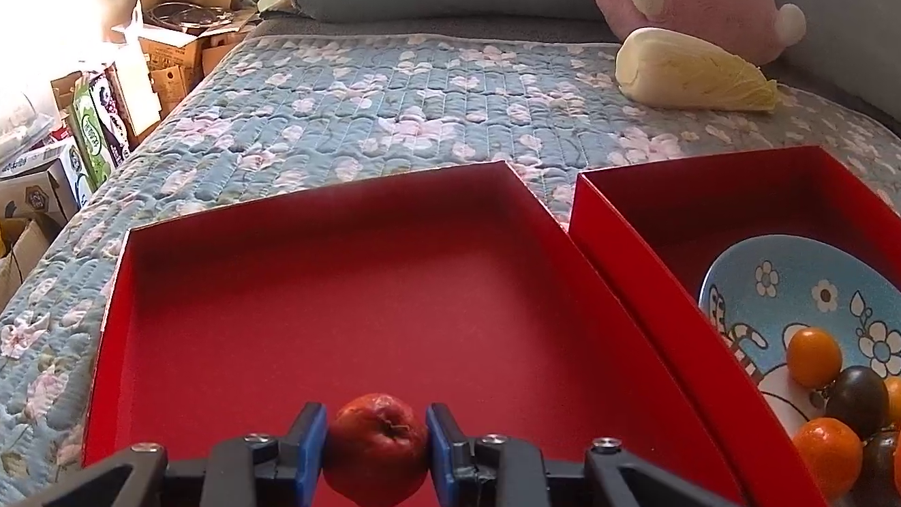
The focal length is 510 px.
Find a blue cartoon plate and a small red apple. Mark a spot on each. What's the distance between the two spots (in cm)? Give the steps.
Blue cartoon plate: pixel (775, 284), depth ≈ 23.7 cm
Small red apple: pixel (374, 457), depth ≈ 12.7 cm
Gap in the image plane ≈ 24.5 cm
Depth gap = 23.7 - 12.7 = 11.0 cm
Straight-line distance = √(gap in the image plane² + depth gap²) = √(24.5² + 11.0²) = 26.9 cm
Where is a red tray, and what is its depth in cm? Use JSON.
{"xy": [650, 226], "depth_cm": 26.8}
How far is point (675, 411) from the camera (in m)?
0.18
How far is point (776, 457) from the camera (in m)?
0.13
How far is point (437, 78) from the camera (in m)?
0.49
